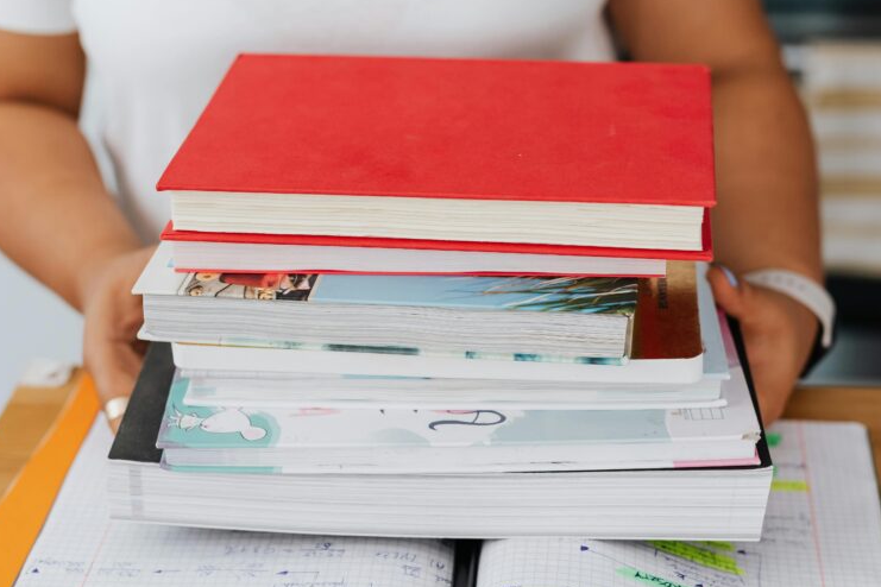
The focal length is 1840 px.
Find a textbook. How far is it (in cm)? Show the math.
Pixel: (429, 493)
Endpoints: (112, 474), (760, 507)
Span in the image = √((760 − 112)² + (507 − 474)²) = 649 px
True span ≈ 26.4 cm
Distance = focal length × true span ÷ span in the image = 1840 × 26.4 ÷ 649 = 74.8 cm
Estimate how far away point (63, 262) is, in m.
0.92
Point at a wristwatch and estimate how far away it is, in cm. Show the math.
Pixel: (805, 297)
Endpoints: (775, 269), (832, 346)
Span in the image = √((832 − 775)² + (346 − 269)²) = 96 px
True span ≈ 4.7 cm
Distance = focal length × true span ÷ span in the image = 1840 × 4.7 ÷ 96 = 90.1 cm
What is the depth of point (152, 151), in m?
1.00
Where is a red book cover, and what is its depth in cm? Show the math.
Pixel: (454, 132)
Endpoints: (192, 132), (708, 132)
Span in the image = 708 − 192 = 516 px
True span ≈ 20.8 cm
Distance = focal length × true span ÷ span in the image = 1840 × 20.8 ÷ 516 = 74.2 cm
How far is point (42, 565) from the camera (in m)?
0.76
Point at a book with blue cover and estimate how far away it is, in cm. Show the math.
Pixel: (454, 434)
Endpoints: (157, 439), (756, 434)
Span in the image = √((756 − 157)² + (439 − 434)²) = 599 px
True span ≈ 23.9 cm
Distance = focal length × true span ÷ span in the image = 1840 × 23.9 ÷ 599 = 73.4 cm
